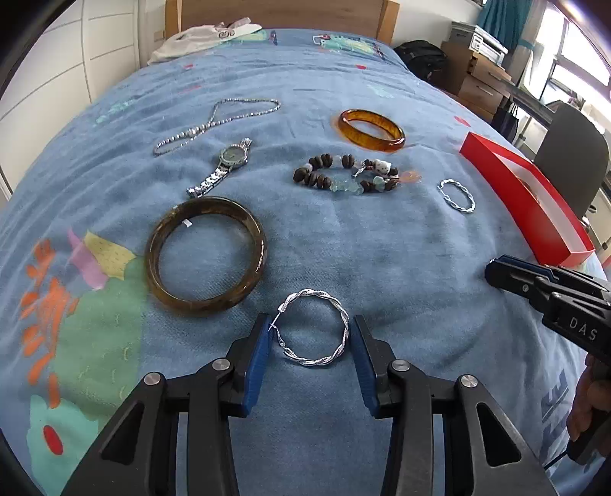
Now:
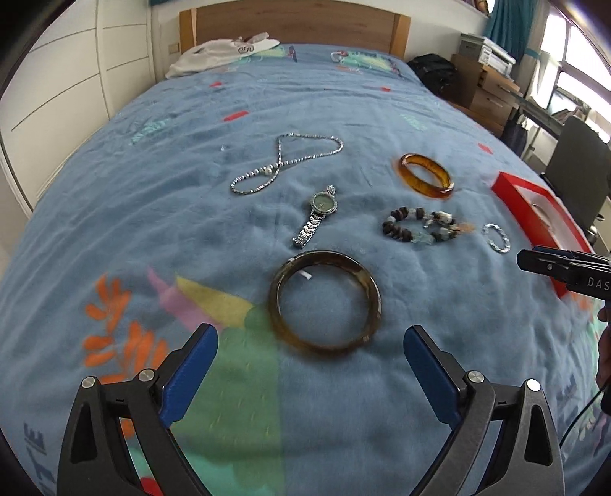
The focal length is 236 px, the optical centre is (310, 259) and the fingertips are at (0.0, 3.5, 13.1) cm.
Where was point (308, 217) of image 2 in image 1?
[214, 169]
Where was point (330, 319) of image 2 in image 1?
[203, 272]
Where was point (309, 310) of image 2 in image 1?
[184, 261]
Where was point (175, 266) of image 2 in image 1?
[88, 223]
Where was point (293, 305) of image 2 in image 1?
[168, 256]
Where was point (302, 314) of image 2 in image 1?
[175, 265]
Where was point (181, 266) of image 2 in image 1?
[92, 223]
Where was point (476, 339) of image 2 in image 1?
[409, 315]
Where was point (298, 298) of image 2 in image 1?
[176, 248]
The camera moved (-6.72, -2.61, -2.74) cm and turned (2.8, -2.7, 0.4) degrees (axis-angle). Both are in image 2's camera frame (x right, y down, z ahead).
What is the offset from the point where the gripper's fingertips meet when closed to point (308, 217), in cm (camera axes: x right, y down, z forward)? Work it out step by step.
In image 1: (214, 169)
Lens distortion: too large to triangulate
Depth ~ 19.7 cm
Right of the camera = (x - centre x) * depth / focal length = (308 - 310) * 19.7 / 236 = -0.2 cm
Down from the camera = (y - centre y) * depth / focal length = (217 - 259) * 19.7 / 236 = -3.5 cm
Offset = (right, down, depth) - fingertips = (-0.2, -3.5, 19.7) - (0.0, 3.5, 13.1) = (-0.2, -7.0, 6.6) cm
Would the fingertips close on that exact spot? no
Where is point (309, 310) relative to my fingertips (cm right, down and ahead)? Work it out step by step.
In image 1: (184, 261)
Lens distortion: too large to triangulate
Depth ~ 15.2 cm
Right of the camera = (x - centre x) * depth / focal length = (309 - 310) * 15.2 / 236 = -0.1 cm
Down from the camera = (y - centre y) * depth / focal length = (310 - 259) * 15.2 / 236 = 3.3 cm
Offset = (right, down, depth) - fingertips = (-0.1, 3.3, 15.2) - (0.0, 3.5, 13.1) = (-0.1, -0.2, 2.1) cm
Would the fingertips close on that exact spot? no
